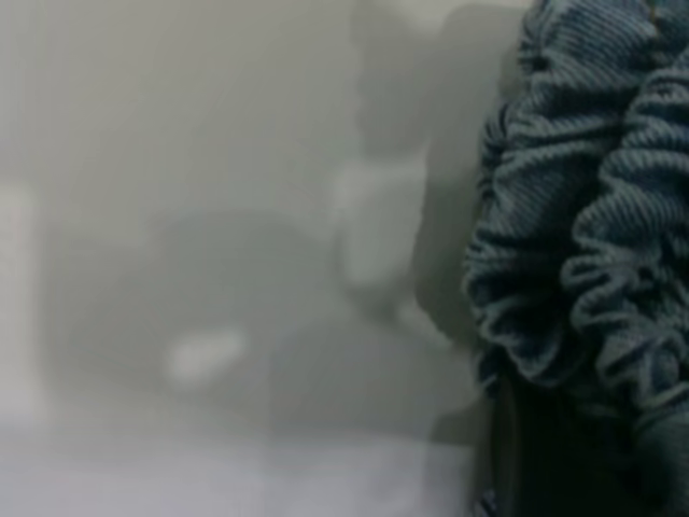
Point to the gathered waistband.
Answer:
(581, 259)

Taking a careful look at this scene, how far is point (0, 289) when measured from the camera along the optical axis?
112 millimetres

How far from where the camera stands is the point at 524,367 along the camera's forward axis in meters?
0.110

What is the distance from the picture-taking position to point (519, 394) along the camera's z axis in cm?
11.4
